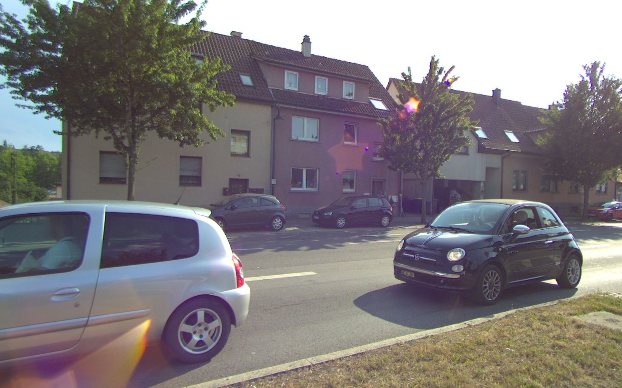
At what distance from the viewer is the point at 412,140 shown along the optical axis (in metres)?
21.2

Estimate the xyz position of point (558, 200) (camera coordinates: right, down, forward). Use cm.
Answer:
(2120, 49, 3117)

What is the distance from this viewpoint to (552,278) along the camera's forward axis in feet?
20.9

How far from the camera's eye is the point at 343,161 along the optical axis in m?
21.5

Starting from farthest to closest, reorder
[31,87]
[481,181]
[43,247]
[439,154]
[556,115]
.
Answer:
[481,181], [556,115], [439,154], [31,87], [43,247]

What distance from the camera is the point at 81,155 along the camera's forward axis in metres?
15.1

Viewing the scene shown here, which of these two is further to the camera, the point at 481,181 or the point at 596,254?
the point at 481,181

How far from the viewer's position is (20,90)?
1088cm

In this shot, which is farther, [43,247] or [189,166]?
[189,166]

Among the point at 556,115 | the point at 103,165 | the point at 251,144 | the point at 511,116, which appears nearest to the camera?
the point at 103,165

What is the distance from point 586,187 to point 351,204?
28321mm

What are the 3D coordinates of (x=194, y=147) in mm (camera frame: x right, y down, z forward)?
(-5608, -2154, 17271)

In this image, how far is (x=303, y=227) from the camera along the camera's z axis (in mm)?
15410

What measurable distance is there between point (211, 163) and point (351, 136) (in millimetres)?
10173

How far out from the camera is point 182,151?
1700cm

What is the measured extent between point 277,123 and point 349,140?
188 inches

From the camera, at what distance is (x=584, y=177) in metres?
27.4

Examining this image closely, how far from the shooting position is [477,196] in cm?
2689

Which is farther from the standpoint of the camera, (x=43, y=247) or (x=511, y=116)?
(x=511, y=116)

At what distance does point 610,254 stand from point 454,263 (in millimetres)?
7897

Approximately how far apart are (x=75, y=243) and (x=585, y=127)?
101 feet

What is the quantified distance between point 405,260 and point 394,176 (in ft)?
59.8

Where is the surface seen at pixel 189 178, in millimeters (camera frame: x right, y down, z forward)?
(-6024, -715, 17612)
